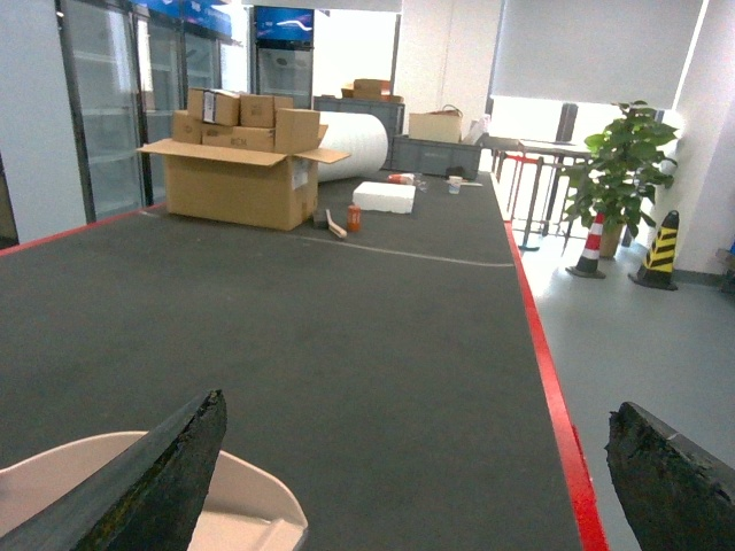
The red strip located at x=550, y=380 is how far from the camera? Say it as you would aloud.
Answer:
Seventy-nine centimetres.
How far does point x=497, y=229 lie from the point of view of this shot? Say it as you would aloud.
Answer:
One hundred eighty-three centimetres.
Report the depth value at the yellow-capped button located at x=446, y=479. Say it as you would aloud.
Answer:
Not in view.
